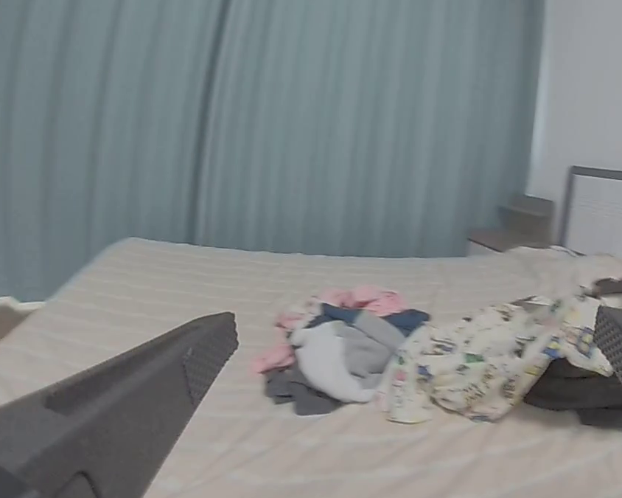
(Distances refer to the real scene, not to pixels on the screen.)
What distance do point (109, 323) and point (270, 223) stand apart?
0.909 m

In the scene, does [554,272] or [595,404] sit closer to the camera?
[595,404]

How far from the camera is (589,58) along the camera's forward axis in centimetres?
138.7

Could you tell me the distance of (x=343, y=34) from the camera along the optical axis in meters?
1.496

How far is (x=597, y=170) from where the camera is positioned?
142.4 cm

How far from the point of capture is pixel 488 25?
1603mm

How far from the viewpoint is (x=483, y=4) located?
1561mm

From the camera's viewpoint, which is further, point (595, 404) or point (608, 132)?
point (608, 132)

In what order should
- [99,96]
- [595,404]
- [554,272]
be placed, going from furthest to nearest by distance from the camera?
[99,96] > [554,272] > [595,404]

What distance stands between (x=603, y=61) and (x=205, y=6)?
1.867m

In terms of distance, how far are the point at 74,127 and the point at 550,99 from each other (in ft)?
7.595

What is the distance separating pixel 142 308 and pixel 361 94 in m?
1.211

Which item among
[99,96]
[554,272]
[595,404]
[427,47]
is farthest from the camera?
[427,47]

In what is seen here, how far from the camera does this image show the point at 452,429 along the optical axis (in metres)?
0.620

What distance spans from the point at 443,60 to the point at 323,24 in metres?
0.623

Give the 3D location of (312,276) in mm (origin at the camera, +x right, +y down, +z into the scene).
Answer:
(5, 91, 1321)

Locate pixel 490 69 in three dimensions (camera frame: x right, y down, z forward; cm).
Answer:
(91.9, -90.7, 168.2)

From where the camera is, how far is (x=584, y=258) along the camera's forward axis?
1259mm

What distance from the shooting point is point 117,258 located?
1263 millimetres

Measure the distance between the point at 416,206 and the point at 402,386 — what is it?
1236 mm

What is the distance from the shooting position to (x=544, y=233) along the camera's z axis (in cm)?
176.2

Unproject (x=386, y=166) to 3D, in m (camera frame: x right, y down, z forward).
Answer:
(0.342, -0.373, 1.722)

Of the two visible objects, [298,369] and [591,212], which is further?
[591,212]
